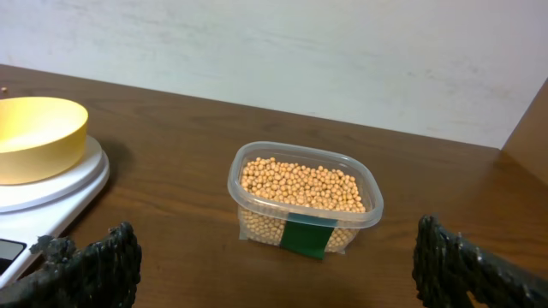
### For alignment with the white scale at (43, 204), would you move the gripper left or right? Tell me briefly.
Left, I think.

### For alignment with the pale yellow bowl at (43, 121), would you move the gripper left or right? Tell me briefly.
Left, I think.

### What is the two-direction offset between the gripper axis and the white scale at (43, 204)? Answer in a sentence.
To line the gripper up with the white scale at (43, 204) in its own frame, it should move 22.5 centimetres to the left and 8.8 centimetres down.

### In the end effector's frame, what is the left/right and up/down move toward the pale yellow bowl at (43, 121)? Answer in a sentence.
You'd move 26.5 centimetres to the left and 2.8 centimetres down.

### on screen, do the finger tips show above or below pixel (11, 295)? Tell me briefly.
In the image, the finger tips are above pixel (11, 295).

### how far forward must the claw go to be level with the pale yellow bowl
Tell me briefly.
About 23.0 centimetres along the axis.

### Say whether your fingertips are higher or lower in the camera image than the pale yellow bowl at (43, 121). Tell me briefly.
The fingertips are lower in the camera image.

